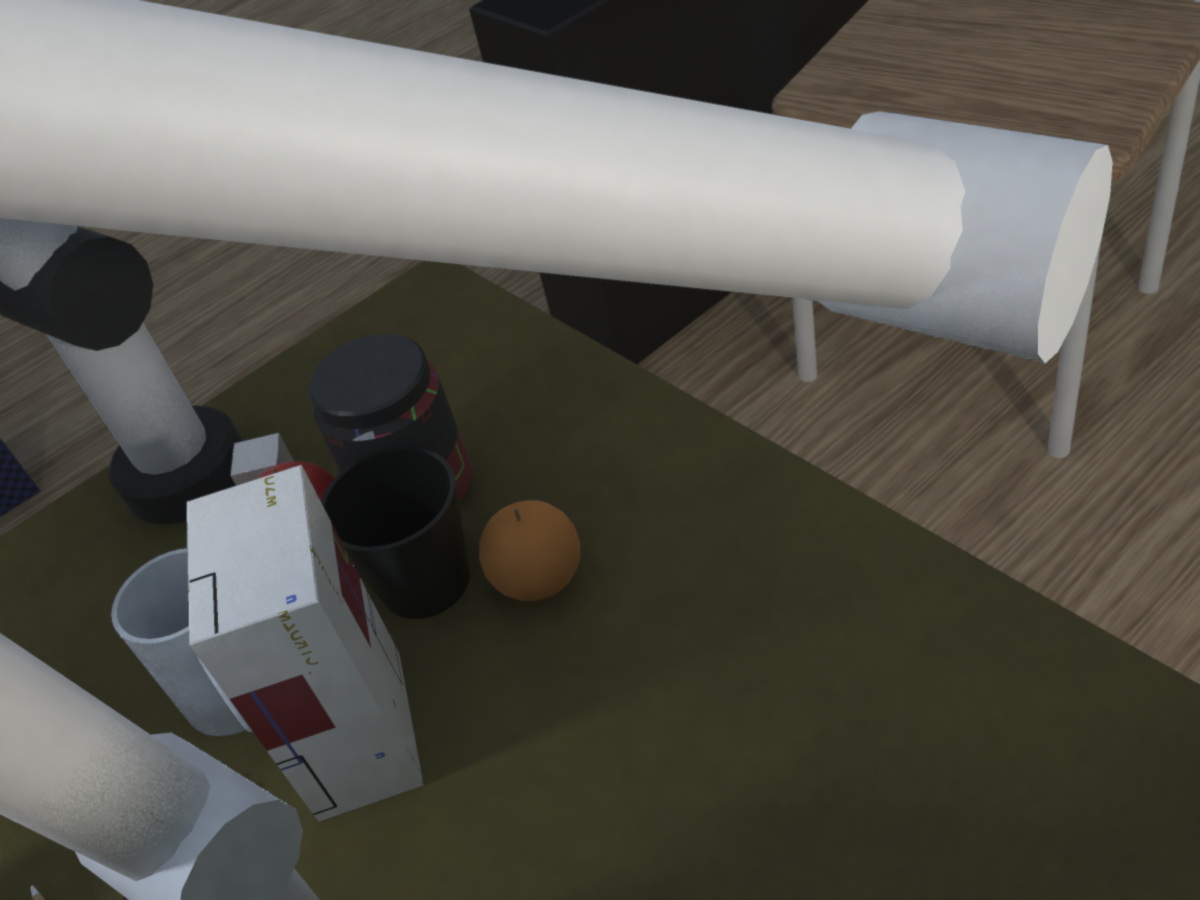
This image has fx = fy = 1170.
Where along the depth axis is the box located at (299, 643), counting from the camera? 54.2cm
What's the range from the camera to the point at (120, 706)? 72.2cm
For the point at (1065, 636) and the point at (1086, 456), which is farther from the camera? The point at (1086, 456)
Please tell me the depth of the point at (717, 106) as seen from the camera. 27.2cm
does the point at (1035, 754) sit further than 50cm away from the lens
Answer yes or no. Yes
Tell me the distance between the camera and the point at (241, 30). 22.1cm
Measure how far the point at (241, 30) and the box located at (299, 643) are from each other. 36.9cm
